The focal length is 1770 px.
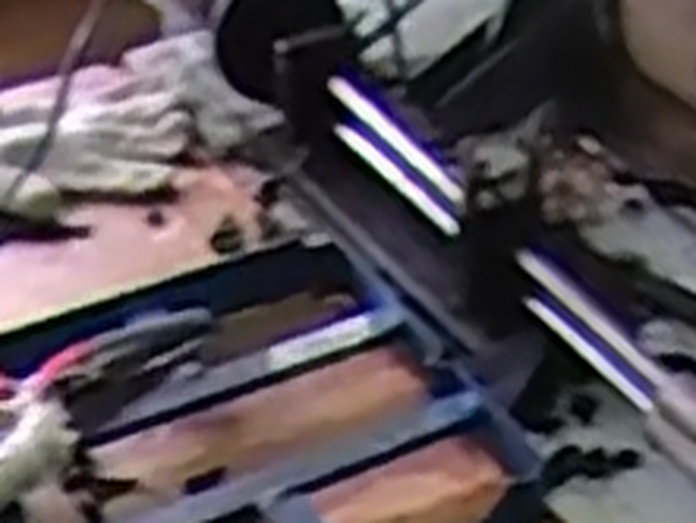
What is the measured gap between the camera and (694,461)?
0.736 metres

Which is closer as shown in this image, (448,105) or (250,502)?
(250,502)

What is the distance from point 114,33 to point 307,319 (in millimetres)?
383

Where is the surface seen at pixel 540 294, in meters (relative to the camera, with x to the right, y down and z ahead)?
(0.089, 0.015, 0.819)

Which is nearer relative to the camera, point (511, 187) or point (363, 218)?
point (511, 187)

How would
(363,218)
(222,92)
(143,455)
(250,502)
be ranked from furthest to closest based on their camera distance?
(222,92) → (363,218) → (143,455) → (250,502)

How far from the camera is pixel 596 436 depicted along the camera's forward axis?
808mm

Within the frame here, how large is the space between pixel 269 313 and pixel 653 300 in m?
0.188

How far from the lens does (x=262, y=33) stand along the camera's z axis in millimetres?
1045

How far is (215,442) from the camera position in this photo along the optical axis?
32.82 inches

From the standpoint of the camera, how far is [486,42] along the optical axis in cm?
108.5

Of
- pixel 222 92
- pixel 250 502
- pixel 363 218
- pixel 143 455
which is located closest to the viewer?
pixel 250 502

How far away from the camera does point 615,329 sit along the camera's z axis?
2.564ft

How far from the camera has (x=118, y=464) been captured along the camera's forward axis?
0.833 meters

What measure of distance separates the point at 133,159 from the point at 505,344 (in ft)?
0.943

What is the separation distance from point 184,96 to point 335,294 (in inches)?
9.58

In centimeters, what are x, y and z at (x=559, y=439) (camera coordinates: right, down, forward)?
(9.8, 8.3, 81.6)

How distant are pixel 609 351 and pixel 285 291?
0.177 meters

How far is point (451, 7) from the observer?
3.578ft

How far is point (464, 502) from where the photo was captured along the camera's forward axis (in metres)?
0.781

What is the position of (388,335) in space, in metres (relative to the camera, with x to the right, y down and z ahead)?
(0.019, 0.035, 0.846)

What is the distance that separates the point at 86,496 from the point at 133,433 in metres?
0.035

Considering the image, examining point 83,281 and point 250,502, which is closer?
point 250,502
